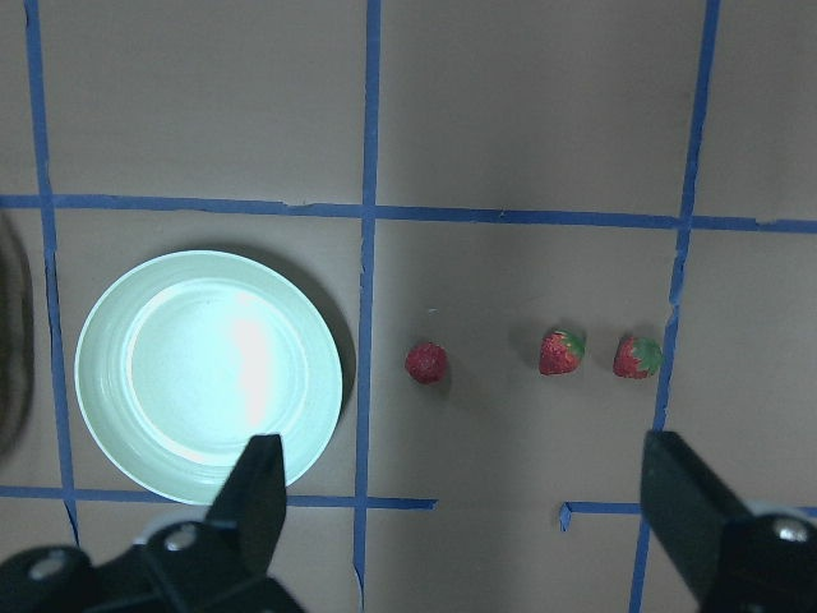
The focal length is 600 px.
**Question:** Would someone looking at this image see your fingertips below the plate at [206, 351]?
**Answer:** yes

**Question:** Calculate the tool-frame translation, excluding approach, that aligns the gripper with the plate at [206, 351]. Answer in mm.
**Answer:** 180mm to the left / 59mm down

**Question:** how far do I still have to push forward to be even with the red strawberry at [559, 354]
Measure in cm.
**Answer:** 27cm

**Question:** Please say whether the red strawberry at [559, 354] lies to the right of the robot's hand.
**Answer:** yes

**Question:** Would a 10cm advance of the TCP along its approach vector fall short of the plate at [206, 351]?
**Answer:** yes

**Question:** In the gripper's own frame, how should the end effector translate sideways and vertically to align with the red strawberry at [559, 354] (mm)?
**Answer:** 86mm to the right / 55mm down

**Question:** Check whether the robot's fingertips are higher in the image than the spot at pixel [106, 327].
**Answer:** no

